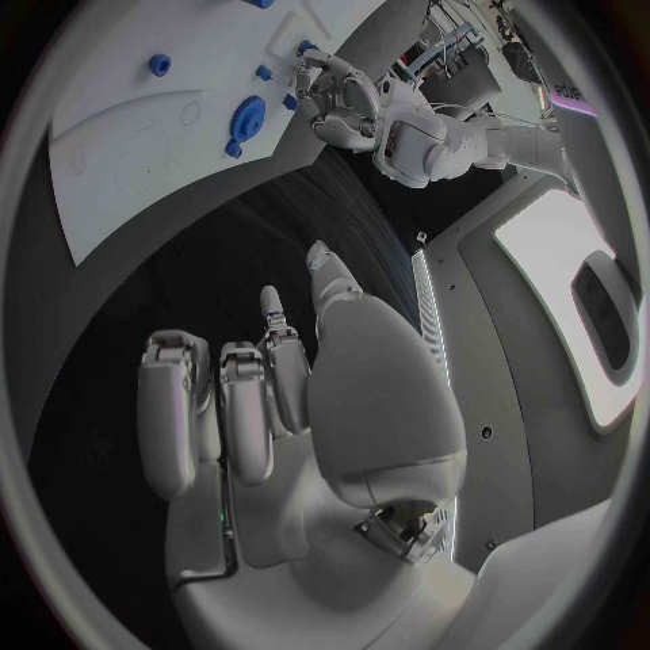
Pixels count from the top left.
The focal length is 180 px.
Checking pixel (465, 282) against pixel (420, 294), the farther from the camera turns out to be pixel (420, 294).
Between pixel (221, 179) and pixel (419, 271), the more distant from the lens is pixel (419, 271).
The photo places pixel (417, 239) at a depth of 2.81 m.
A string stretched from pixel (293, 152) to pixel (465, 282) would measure 2.22 m.
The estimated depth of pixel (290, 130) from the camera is 0.33 m.
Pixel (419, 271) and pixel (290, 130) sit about 2.89 m from each other.
